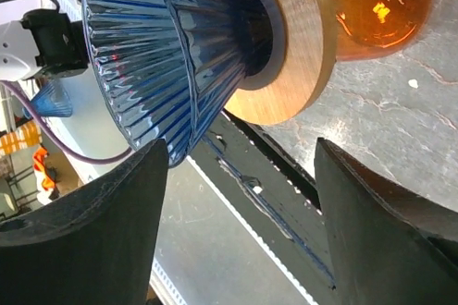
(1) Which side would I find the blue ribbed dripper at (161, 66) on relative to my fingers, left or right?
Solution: left
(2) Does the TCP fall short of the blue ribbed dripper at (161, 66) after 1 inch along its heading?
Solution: yep
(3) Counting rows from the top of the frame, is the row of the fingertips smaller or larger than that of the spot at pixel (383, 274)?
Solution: smaller
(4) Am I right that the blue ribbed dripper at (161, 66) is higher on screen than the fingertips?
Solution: yep
